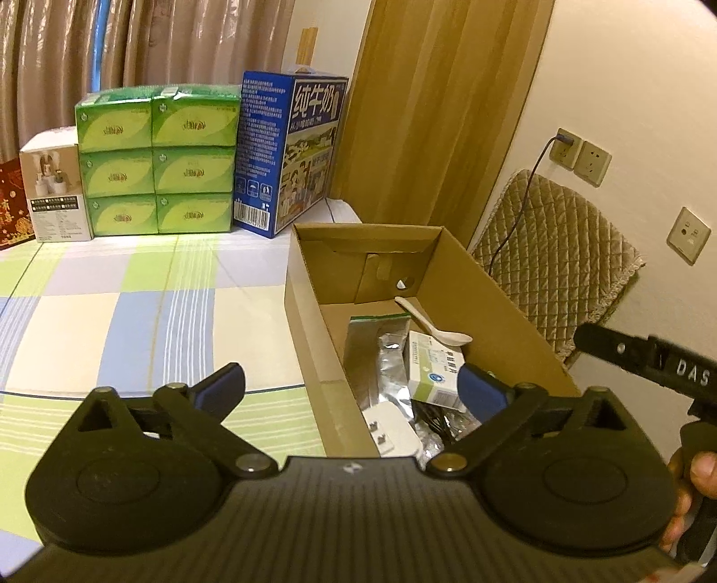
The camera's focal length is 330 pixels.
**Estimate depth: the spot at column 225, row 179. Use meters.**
~0.486 m.

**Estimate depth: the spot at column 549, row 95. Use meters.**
~0.666 m.

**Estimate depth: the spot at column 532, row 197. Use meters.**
~0.727 m.

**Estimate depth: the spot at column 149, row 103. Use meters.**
~0.358 m.

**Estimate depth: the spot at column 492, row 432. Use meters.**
~0.070 m.

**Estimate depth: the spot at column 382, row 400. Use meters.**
~0.302 m.

